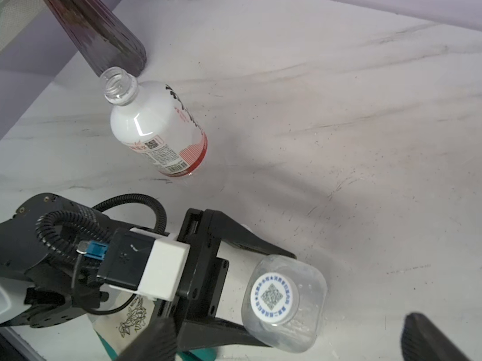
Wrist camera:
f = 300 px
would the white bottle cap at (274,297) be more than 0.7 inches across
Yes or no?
yes
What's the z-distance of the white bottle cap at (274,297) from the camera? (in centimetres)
roughly 20.0 centimetres
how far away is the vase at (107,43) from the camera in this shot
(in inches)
roughly 21.1 inches
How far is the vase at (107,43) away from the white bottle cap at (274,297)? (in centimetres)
roughly 53.6 centimetres
